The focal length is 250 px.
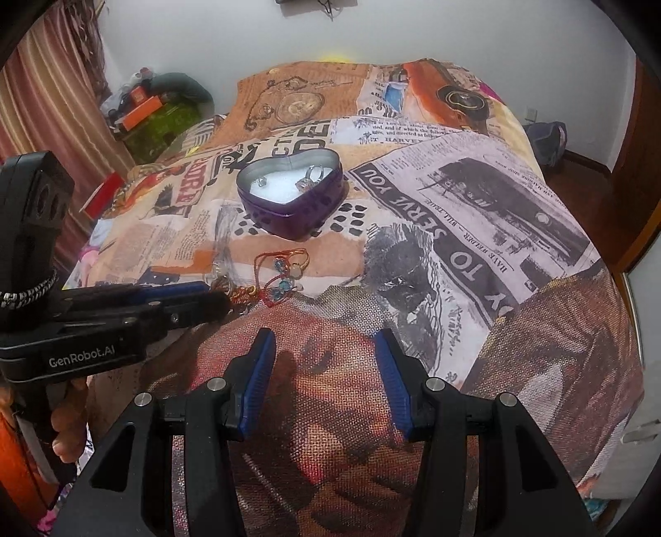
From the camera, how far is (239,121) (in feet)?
1.873

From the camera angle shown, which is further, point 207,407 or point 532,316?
point 532,316

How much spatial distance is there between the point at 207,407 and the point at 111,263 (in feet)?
1.045

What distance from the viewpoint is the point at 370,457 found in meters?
0.089

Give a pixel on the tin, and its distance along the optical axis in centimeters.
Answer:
(291, 194), 20.1 centimeters

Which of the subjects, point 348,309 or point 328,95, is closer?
point 348,309

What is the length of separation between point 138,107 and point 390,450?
1.792m

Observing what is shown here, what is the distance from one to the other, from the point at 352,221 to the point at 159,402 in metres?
0.177

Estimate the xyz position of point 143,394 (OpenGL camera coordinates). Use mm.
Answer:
(-61, -41, -64)

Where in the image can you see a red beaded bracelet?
[281, 273]

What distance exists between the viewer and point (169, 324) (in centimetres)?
11.4

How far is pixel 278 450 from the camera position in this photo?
9.1cm

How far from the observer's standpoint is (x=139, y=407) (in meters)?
0.058

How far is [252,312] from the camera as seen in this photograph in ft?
0.506

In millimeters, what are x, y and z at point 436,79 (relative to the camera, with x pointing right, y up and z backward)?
(321, 545, -507)

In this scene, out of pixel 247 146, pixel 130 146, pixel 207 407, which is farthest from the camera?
pixel 130 146

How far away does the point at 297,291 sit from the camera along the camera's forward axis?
17.1 centimetres

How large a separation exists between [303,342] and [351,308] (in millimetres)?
34

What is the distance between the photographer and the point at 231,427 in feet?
0.203
